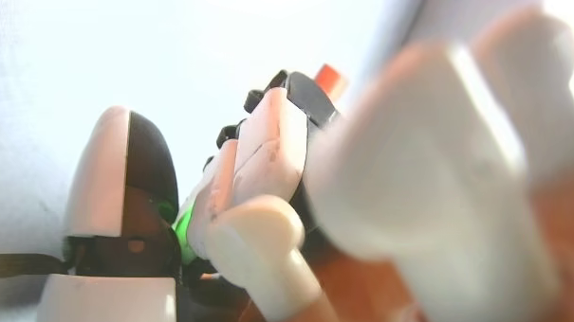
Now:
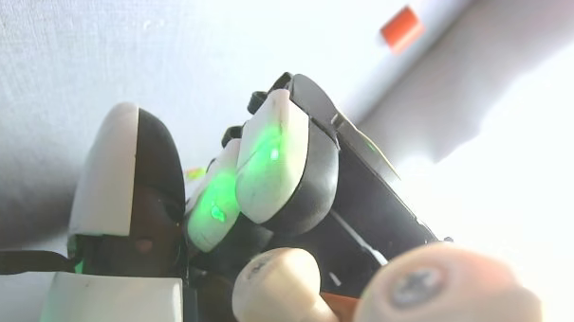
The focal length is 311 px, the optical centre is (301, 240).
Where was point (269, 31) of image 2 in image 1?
[182, 119]
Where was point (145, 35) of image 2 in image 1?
[45, 142]
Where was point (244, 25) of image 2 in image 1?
[151, 117]
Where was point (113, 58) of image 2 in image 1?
[18, 166]
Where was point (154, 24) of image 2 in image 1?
[50, 130]
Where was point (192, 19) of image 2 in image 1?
[90, 120]
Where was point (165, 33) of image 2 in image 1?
[67, 137]
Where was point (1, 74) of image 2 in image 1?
out of view
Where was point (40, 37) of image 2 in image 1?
out of view
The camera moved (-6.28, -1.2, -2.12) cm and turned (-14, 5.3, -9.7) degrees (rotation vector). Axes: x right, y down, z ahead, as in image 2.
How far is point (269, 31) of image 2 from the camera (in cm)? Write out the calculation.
Match in image 1: (182, 119)
Lens distortion: small
Corrected for the turn = (182, 119) rotated by (14, -5.3, 9.7) degrees = (160, -14)
Shift in x = 160 − 269 = -109 px
Pixels from centre = 160 − 301 = -141 px
Depth = (focal length × move right − pixels from centre × move ahead) / shift = (311 × (-6.28) − (-141) × (-2.12)) / (-109) = (-1953.08 − 298.92) / (-109) = -2252 / (-109) = 20.7 cm
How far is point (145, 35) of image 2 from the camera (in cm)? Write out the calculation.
Match in image 1: (45, 142)
Lens distortion: small
Corrected for the turn = (45, 142) rotated by (14, -5.3, 9.7) degrees = (-18, -23)
Shift in x = -18 − 145 = -163 px
Pixels from centre = -18 − 301 = -319 px
Depth = (focal length × move right − pixels from centre × move ahead) / shift = (311 × (-6.28) − (-319) × (-2.12)) / (-163) = (-1953.08 − 676.28) / (-163) = -2629.36 / (-163) = 16.1 cm
